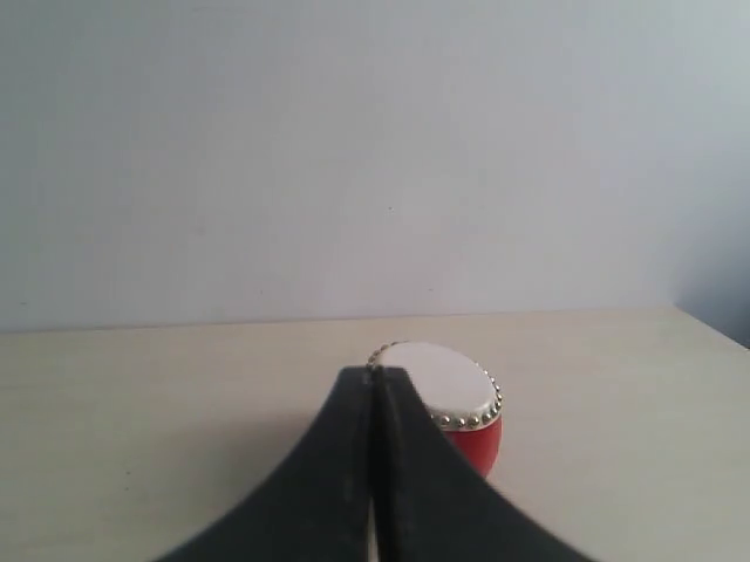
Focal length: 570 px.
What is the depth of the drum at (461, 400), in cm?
49.6
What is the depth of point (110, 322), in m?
0.67
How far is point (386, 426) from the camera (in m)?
0.09
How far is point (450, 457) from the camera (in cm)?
8.3
